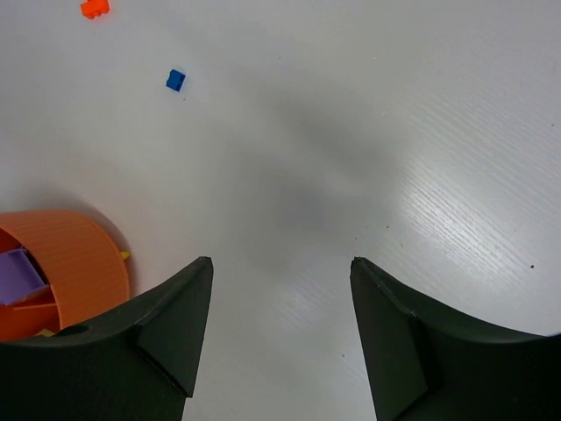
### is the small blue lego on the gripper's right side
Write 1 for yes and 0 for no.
0

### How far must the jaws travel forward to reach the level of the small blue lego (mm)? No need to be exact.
200 mm

